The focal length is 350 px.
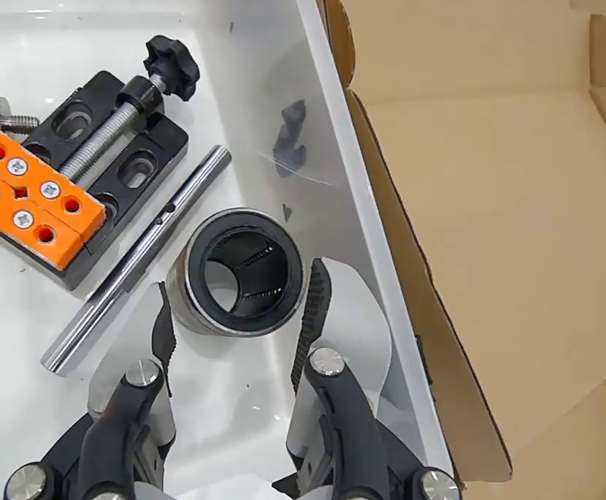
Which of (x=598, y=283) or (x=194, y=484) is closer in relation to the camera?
(x=194, y=484)

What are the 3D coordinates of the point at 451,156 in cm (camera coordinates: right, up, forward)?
(8.8, 5.6, 23.8)

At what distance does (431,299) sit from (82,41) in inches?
9.11

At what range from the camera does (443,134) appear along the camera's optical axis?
0.241 m

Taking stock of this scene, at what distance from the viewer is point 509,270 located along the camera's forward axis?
228 millimetres

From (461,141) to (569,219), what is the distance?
4.02 inches

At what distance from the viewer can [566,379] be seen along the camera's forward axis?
0.730ft

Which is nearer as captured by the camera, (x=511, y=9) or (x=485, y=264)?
(x=485, y=264)

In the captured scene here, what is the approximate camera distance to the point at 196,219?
0.655ft

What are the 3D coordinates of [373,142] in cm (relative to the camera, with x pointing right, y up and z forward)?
(2.5, 4.1, 14.7)

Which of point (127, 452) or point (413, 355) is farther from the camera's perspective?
point (413, 355)

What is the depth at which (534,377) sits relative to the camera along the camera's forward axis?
21.1 centimetres

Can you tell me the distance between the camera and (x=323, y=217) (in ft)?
0.510

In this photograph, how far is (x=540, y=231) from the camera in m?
0.253

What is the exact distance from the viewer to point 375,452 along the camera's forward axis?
0.070m

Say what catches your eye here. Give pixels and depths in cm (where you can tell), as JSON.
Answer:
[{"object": "steel rod", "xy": [139, 258], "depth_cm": 17.8}, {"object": "linear bearing", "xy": [236, 262]}, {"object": "black mini vise", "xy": [58, 177]}]

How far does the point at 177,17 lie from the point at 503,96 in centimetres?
23.6

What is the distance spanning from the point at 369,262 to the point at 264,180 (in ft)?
0.302
